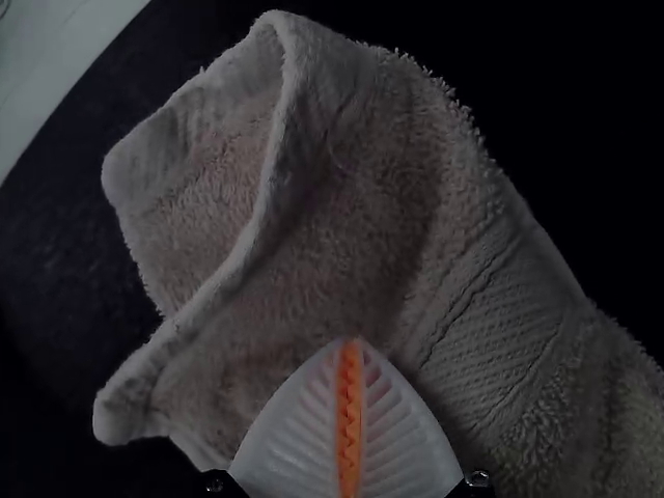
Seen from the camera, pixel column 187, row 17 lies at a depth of 11.9 inches.
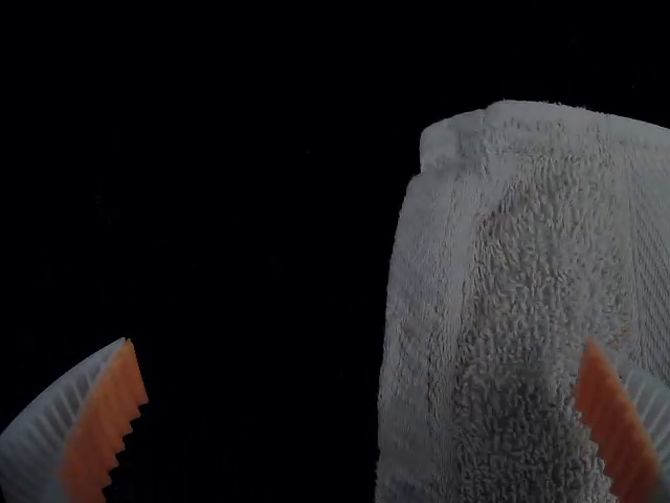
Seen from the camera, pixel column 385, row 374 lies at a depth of 5.0 inches.
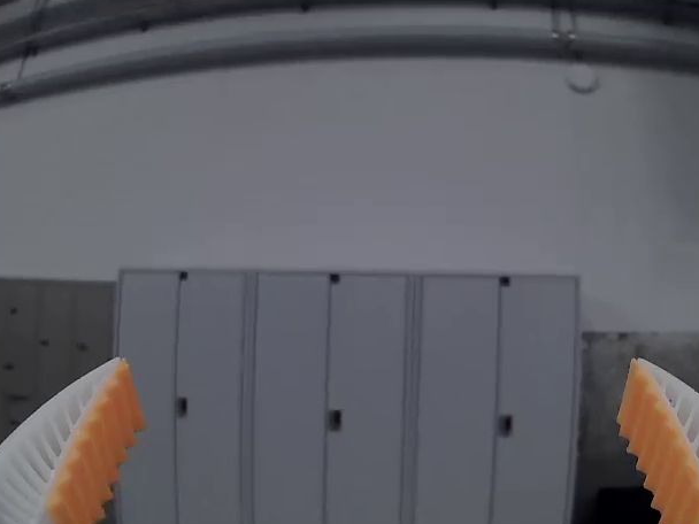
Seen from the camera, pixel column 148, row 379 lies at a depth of 153.7 inches.
